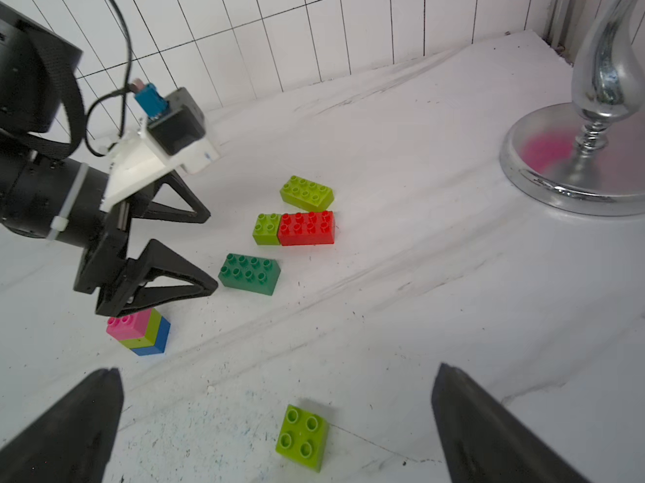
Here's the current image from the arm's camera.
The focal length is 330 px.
Report the horizontal and vertical correction that brings the gripper in line with the lone lime brick. 1.9 cm to the right; 17.6 cm down.
Give me the range from the camera to the lone lime brick. Roughly 25.1 cm.
